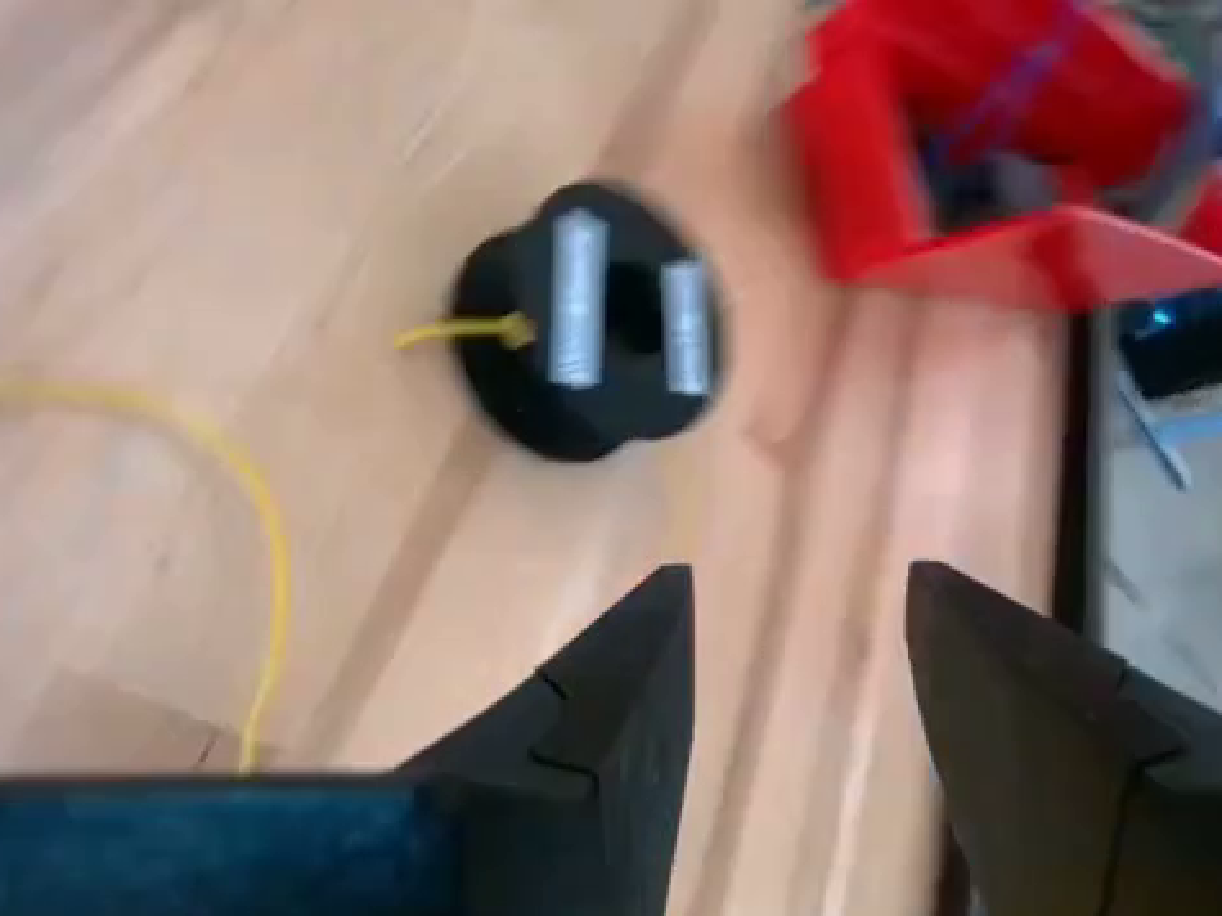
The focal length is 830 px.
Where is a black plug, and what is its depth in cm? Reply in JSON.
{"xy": [585, 325], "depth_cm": 20.0}
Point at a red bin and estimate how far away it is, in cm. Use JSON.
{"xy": [994, 142], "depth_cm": 39.0}
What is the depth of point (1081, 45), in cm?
36.2
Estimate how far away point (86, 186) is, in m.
0.159
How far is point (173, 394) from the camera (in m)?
0.162
